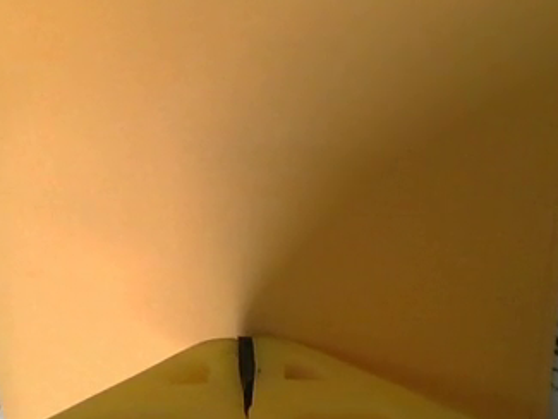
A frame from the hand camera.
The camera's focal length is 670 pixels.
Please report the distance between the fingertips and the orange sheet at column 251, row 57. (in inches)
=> 1.8
